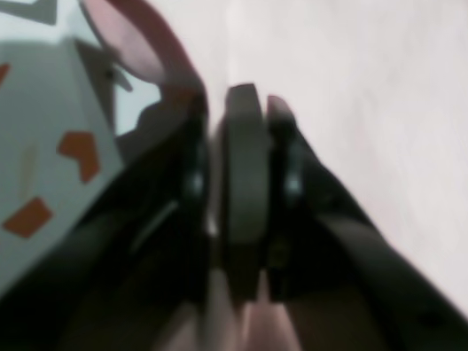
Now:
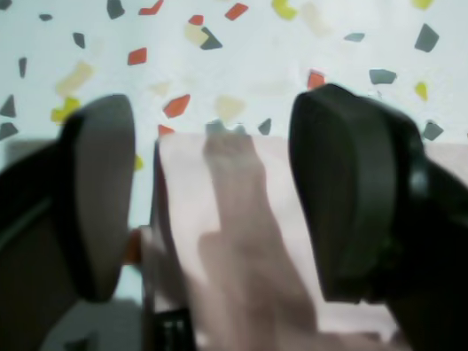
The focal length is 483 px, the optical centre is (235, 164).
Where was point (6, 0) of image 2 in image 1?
out of view
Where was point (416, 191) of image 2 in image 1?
on the gripper
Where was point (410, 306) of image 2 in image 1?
on the gripper
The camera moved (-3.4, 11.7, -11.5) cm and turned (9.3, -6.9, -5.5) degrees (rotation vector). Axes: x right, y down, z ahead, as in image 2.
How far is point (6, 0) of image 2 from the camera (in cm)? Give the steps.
Match in image 1: out of view, so can't triangulate
Estimated depth ~ 21.0 cm
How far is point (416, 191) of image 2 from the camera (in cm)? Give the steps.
Match in image 1: it moves with the camera, so can't triangulate
Estimated depth ~ 7.7 cm
